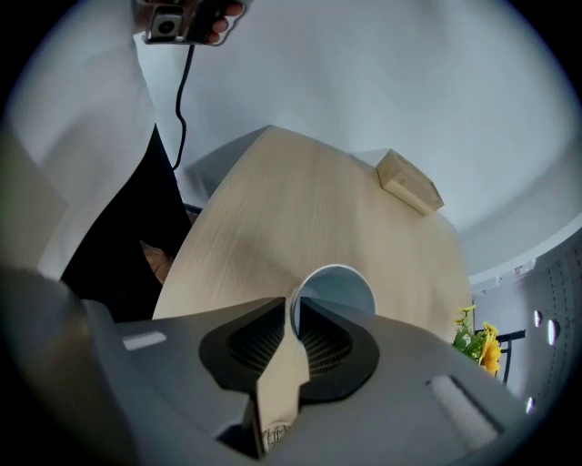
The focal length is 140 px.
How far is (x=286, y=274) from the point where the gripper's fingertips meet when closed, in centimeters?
7.2

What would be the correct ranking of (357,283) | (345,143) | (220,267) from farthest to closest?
(345,143)
(220,267)
(357,283)

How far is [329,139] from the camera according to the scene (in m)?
0.361

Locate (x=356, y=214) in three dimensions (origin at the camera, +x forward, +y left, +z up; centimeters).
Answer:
(26.4, -12.9, 3.9)

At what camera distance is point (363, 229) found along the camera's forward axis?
0.251 m

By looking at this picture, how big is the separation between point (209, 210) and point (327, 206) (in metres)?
0.202

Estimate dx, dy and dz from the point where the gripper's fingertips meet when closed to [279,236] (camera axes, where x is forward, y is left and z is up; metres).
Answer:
(0.093, 0.012, 0.049)

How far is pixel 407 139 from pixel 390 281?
40.3 cm

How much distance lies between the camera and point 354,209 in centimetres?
26.9

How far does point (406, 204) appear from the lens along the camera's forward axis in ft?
1.158

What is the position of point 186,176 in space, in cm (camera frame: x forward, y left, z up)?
(58.2, 54.8, 29.8)

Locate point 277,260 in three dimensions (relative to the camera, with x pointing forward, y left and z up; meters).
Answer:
(0.183, 0.020, -0.037)

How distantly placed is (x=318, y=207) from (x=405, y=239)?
23.4 cm

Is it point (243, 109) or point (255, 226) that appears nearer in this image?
point (255, 226)

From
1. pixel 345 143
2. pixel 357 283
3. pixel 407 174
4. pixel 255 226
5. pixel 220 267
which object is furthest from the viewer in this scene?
pixel 345 143

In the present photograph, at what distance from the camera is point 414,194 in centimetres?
31.8

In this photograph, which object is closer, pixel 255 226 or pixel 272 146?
pixel 255 226

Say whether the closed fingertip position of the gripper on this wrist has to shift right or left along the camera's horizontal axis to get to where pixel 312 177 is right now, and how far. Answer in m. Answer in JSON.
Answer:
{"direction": "right", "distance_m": 0.049}

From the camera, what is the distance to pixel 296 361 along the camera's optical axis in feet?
0.429

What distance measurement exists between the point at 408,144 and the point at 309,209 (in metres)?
0.395

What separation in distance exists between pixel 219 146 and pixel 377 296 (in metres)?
0.647

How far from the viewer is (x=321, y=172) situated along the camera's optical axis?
0.295m

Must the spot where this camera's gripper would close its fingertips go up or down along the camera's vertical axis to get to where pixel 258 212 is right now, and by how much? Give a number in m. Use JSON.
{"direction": "up", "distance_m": 0.085}

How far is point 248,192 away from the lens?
220mm

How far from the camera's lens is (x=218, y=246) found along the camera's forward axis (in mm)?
169

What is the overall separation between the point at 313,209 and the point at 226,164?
471 millimetres

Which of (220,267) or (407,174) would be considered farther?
(407,174)
